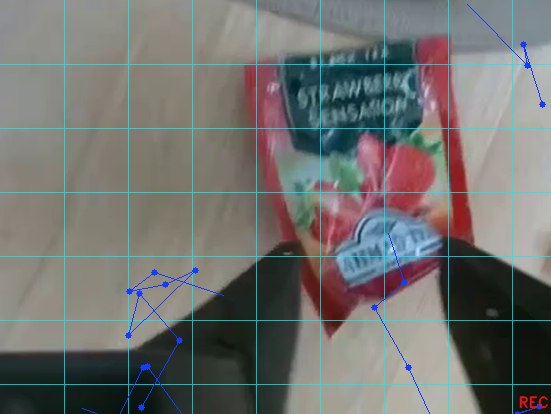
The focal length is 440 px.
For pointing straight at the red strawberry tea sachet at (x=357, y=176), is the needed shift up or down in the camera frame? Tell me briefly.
Shift up.
